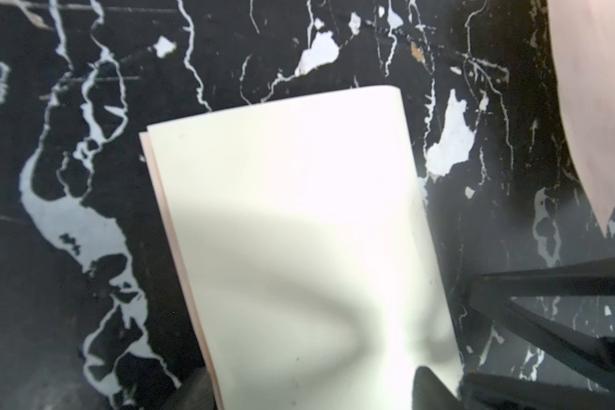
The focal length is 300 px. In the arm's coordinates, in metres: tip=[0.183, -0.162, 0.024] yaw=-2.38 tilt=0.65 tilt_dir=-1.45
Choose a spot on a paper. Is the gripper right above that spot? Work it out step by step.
Paper: at (291, 204)
Spot straight below the gripper: (297, 365)
Gap right in the picture ≈ -0.002 m
Gap up in the picture ≈ 0.054 m
Picture right, in the arm's axes = (cos(yaw), sin(yaw)) = (cos(-2.38), sin(-2.38)) = (-0.724, -0.690)
Picture up, in the arm's axes = (-sin(yaw), cos(yaw)) = (0.690, -0.724)
Move = gap right · picture right + gap up · picture up = -0.002 · (-0.724, -0.690) + 0.054 · (0.690, -0.724) = (0.039, -0.038) m
Goal = tip + move = (0.183, -0.162) + (0.039, -0.038) = (0.222, -0.200) m
Length of the move = √(0.039² + (-0.038)²) = 0.054 m
Lined up (within 0.02 m)? 0.054 ≥ 0.02, so no
